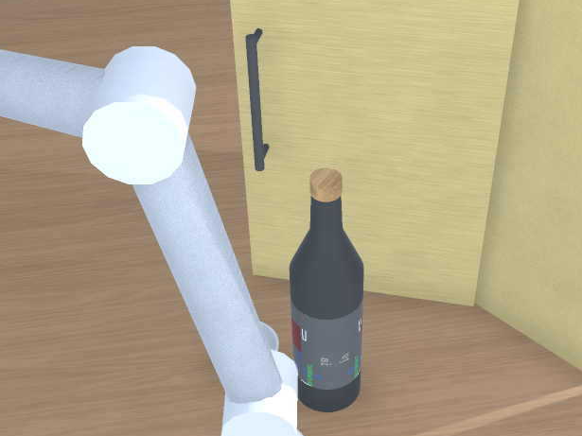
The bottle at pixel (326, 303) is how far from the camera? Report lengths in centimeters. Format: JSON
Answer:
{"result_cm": 85.1}
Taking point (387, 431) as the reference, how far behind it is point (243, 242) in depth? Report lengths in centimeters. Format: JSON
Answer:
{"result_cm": 24.9}
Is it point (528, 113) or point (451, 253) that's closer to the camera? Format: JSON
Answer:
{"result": "point (528, 113)"}
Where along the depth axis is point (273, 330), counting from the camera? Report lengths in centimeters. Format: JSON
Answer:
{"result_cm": 102.8}
